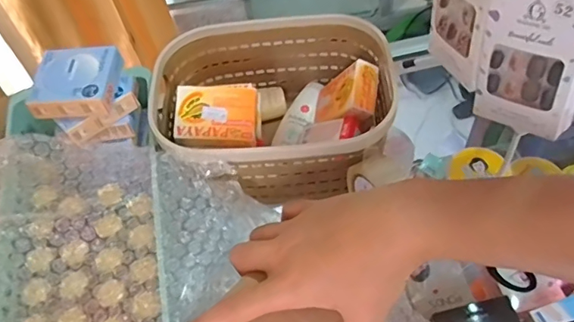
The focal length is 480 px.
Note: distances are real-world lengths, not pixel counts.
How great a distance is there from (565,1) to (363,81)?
0.607 ft

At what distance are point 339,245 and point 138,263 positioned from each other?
166mm

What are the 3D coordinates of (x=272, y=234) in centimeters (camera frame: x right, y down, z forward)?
(-1.1, 5.5, 34.9)

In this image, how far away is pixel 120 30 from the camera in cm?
124.5

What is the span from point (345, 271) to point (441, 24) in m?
0.25

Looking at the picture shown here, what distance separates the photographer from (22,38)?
3.326 ft

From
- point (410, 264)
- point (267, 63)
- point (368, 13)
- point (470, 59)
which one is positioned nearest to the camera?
point (410, 264)

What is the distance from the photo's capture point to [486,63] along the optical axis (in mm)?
380

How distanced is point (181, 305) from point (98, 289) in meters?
0.07

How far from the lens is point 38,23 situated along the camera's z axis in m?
1.02

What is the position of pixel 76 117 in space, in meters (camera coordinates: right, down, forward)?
(-0.174, -0.035, 0.410)

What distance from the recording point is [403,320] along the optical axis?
0.40 m

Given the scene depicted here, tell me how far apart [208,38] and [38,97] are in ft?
0.55

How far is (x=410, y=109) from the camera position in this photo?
156.1cm

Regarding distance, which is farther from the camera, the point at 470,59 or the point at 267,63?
the point at 267,63

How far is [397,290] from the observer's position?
0.29 meters

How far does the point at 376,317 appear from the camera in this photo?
0.30 m

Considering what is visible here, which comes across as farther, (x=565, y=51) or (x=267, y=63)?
(x=267, y=63)

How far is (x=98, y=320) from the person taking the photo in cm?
34.2

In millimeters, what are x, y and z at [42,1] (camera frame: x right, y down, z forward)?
(-489, -315, 1013)

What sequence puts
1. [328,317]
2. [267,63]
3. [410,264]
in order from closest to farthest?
[410,264]
[328,317]
[267,63]

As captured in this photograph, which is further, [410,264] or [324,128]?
[324,128]

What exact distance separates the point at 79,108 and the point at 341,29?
25.0 cm
